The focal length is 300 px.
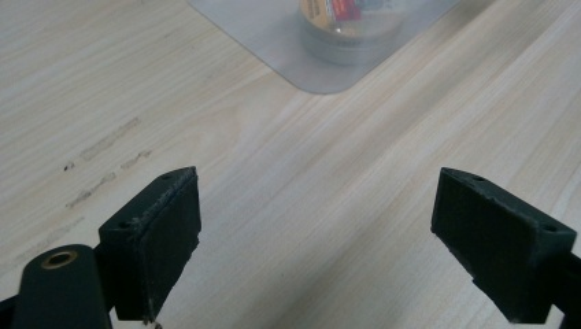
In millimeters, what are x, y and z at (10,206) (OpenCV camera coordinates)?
(-153, 23, 162)

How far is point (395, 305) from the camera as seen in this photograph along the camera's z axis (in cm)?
13.5

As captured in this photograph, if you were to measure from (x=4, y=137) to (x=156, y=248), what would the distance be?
0.19m

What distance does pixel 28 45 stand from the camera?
0.730ft

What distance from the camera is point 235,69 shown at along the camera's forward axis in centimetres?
20.5

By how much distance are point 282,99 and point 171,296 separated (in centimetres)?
12.7

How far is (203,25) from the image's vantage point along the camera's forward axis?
229 mm

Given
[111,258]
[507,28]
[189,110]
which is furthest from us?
[507,28]

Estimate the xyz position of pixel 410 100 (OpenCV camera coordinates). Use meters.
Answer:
(0.076, -0.041, 0.189)

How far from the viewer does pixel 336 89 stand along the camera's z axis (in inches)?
7.66

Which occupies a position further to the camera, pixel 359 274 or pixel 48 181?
pixel 48 181

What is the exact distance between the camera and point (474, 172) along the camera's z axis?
16.5 cm

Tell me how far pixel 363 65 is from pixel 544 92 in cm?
11.6

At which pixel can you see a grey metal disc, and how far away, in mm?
[350,32], 221 mm

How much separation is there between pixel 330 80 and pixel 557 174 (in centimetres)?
14.0

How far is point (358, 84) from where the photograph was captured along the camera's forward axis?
19.7cm

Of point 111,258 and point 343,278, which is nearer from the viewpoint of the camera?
point 111,258

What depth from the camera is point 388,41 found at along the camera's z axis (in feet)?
0.70
